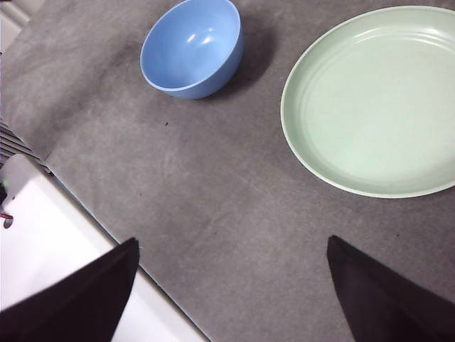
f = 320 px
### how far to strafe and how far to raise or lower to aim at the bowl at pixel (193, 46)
5.6 cm left, then 7.0 cm up

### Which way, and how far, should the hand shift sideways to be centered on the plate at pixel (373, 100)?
14.3 cm right

